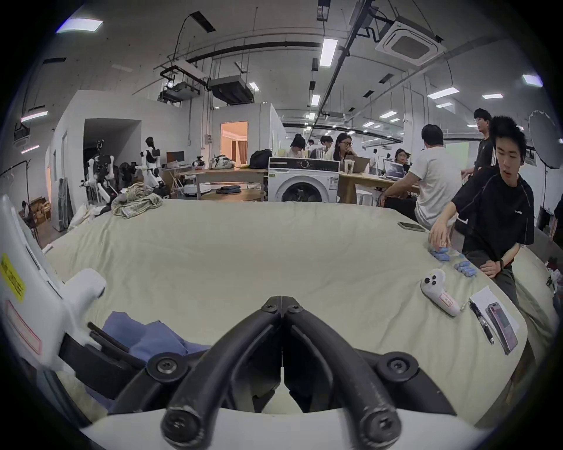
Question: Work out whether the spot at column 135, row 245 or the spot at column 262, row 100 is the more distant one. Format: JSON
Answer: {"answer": "spot at column 262, row 100"}

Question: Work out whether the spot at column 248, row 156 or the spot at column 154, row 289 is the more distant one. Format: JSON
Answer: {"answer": "spot at column 248, row 156"}

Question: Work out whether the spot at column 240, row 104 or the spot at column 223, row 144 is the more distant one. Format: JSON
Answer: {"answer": "spot at column 223, row 144"}

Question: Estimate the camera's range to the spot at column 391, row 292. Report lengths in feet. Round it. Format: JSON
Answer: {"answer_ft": 1}

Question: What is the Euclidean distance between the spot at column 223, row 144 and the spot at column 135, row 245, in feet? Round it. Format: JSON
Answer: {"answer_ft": 22}

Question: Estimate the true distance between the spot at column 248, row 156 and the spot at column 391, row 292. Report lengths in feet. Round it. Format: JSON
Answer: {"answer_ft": 21}

